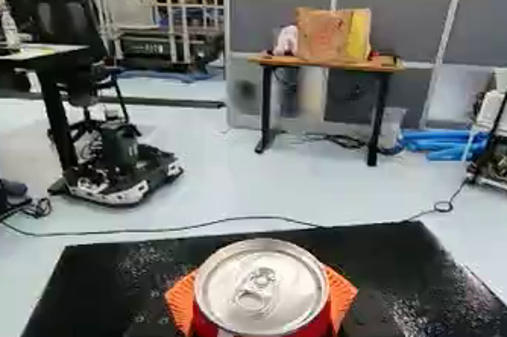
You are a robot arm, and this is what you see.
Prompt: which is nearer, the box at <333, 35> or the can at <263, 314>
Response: The can

